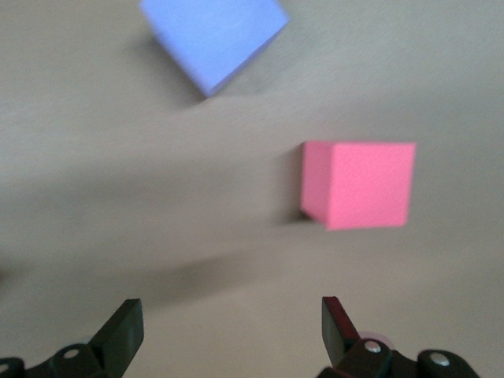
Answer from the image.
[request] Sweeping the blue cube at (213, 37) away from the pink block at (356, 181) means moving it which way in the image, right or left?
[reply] left
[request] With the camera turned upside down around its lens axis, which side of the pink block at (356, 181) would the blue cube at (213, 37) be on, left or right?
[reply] right
